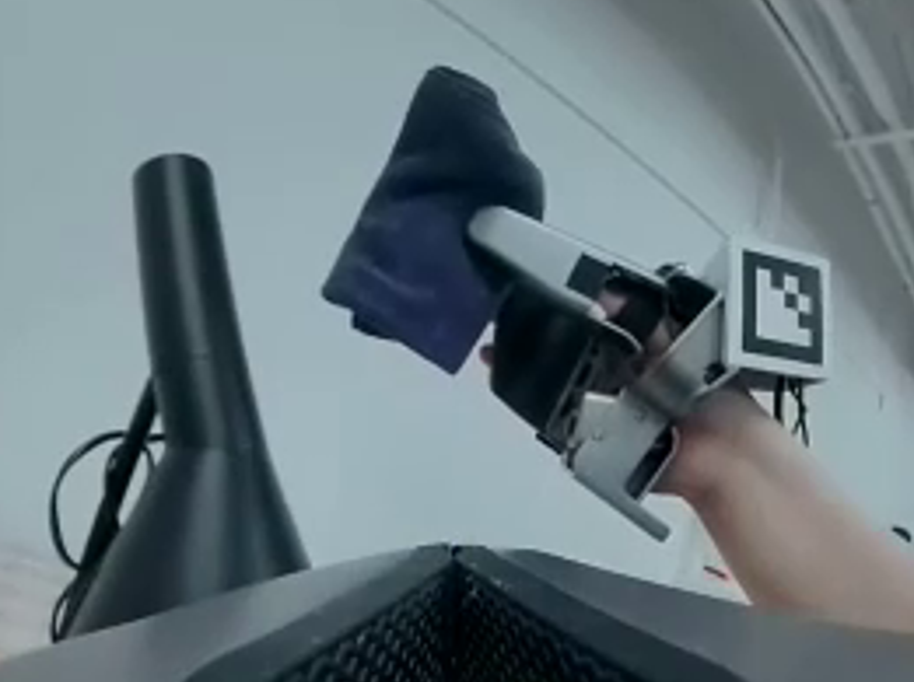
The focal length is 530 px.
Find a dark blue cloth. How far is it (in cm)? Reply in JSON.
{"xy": [407, 278], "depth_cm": 27.4}
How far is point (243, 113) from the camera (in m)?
1.011
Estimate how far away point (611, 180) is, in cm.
161.7
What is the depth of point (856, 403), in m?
2.905
